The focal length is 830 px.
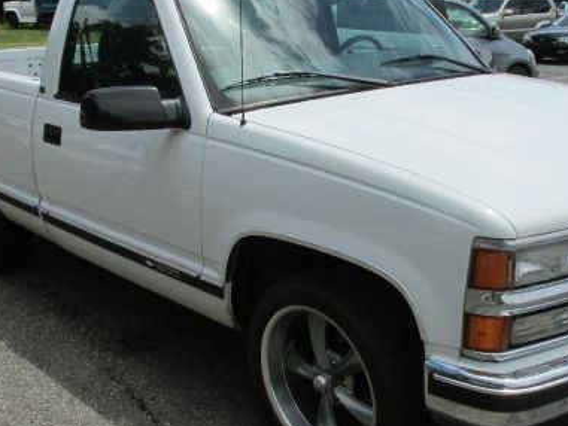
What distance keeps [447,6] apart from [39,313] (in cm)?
1146

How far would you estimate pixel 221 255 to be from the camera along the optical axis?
3.19 meters

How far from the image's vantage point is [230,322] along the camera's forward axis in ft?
11.1

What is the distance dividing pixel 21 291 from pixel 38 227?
2.59ft

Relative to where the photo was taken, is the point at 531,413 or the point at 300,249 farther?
the point at 300,249

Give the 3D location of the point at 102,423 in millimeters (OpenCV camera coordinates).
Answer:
(-771, 897, 3540)

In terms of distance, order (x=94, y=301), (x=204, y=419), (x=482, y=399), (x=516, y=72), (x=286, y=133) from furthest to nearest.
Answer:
(x=516, y=72) > (x=94, y=301) > (x=204, y=419) > (x=286, y=133) > (x=482, y=399)

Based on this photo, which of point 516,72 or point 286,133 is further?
point 516,72

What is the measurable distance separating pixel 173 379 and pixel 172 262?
2.47 ft

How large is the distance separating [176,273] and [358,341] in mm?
1061

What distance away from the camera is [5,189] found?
4.74 meters

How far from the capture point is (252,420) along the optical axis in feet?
11.6

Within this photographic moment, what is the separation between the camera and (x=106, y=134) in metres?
3.72

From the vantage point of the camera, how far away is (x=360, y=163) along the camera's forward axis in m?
2.64

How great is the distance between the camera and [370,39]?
3.84 meters

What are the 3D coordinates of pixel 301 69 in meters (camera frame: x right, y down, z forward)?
(0.08, -0.60, 3.45)

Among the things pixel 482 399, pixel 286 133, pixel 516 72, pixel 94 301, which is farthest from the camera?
pixel 516 72

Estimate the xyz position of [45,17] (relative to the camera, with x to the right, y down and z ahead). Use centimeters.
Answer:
(-1164, -957, 4137)

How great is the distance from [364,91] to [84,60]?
1469 millimetres

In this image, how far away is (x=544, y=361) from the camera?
2398 mm

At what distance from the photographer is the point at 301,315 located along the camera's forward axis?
3.07 m

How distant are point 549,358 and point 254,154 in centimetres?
124

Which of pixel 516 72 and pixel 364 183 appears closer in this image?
pixel 364 183
